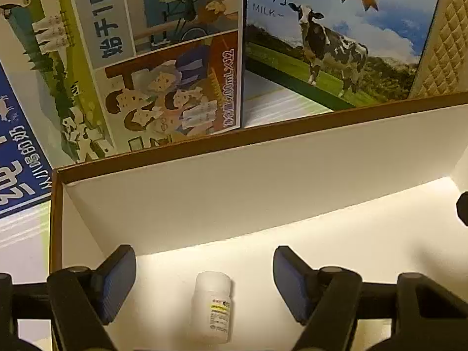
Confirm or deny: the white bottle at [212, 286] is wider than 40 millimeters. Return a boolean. false
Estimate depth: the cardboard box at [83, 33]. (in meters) 0.228 meters
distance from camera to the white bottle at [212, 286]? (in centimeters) 24.3 centimeters
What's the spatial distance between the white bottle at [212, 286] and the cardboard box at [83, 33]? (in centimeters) 19.3 centimeters
